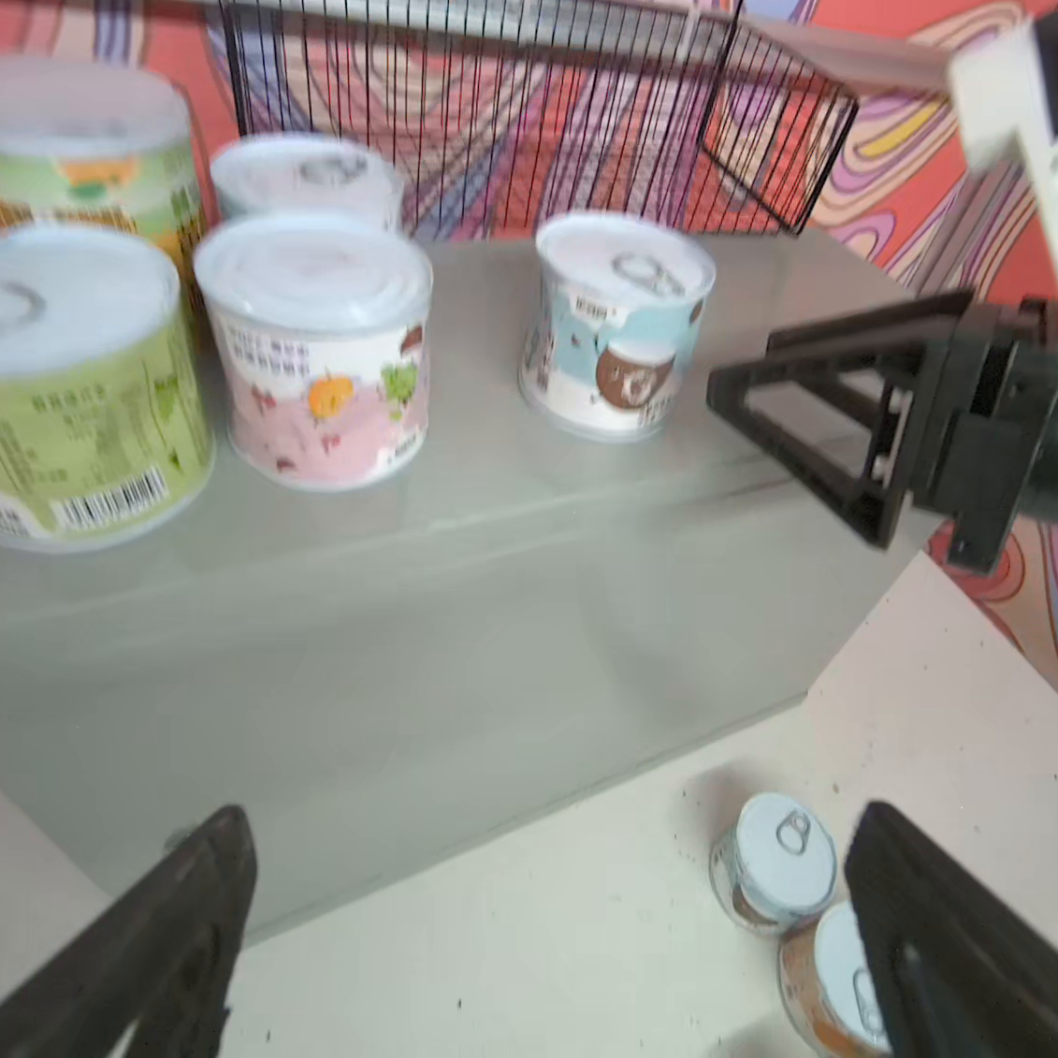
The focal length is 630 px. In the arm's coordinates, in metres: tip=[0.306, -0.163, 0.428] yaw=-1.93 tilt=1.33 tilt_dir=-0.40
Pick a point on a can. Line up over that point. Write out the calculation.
Can: at (25, 339)
Spot straight below the gripper: below the image
Error right in the image ≈ -0.137 m
Error up in the image ≈ 0.109 m
Image right, in the arm's axes = (cos(yaw), sin(yaw)) = (cos(-1.93), sin(-1.93)) = (-0.352, -0.936)
Image up, in the arm's axes = (-sin(yaw), cos(yaw)) = (0.936, -0.352)
Move = error right · image right + error up · image up = -0.137 · (-0.352, -0.936) + 0.109 · (0.936, -0.352) = (0.150, 0.090) m
Goal = tip + move = (0.306, -0.163) + (0.150, 0.090) = (0.456, -0.073) m
Length of the move = √(0.150² + 0.090²) = 0.175 m
Already lined up (within 0.02 m)? 0.175 ≥ 0.02, so no
